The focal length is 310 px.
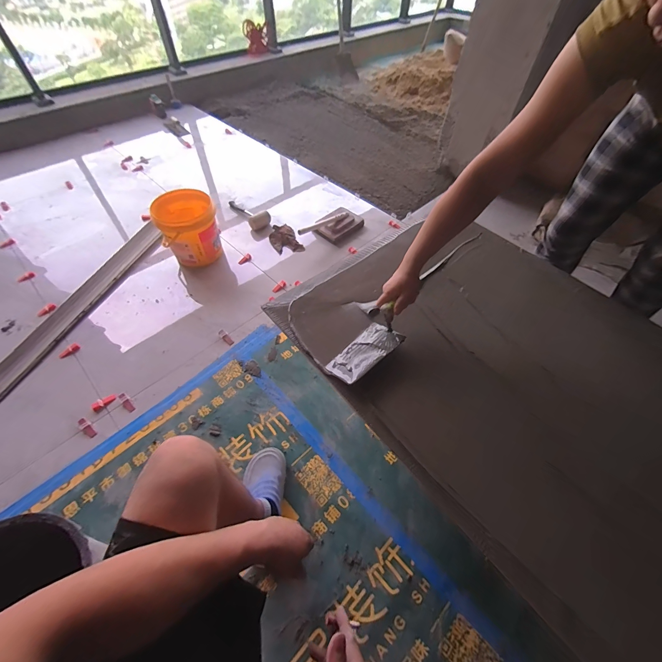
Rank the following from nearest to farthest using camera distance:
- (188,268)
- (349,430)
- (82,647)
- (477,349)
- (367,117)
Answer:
(82,647), (477,349), (349,430), (188,268), (367,117)

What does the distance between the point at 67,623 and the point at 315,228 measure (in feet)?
4.708

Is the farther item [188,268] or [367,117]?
[367,117]

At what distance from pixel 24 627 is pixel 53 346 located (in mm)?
1140

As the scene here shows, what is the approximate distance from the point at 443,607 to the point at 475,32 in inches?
84.01

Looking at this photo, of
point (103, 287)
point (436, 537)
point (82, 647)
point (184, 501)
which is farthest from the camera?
point (103, 287)

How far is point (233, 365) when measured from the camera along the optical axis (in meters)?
1.098

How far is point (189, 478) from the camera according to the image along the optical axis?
42.6 centimetres

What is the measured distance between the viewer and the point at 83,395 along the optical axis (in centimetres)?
102.8

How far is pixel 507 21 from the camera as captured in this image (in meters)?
1.317

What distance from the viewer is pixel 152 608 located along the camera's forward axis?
1.105ft

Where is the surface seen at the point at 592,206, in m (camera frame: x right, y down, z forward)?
(0.669, -0.317, 0.802)

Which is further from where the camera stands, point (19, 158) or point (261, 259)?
point (19, 158)

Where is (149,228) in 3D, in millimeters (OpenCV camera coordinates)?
(-837, -472, 1445)

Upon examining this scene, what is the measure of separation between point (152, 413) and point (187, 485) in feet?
2.228

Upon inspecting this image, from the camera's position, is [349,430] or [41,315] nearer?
[349,430]

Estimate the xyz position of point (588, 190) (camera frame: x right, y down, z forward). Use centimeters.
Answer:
(65.3, -35.5, 79.5)

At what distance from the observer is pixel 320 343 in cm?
73.7

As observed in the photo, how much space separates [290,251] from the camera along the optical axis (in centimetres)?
147.7

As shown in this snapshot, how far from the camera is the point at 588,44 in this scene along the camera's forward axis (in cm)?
46.4

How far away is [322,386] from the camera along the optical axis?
1049mm

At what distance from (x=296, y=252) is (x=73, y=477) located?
3.691ft

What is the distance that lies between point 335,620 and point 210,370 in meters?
0.812
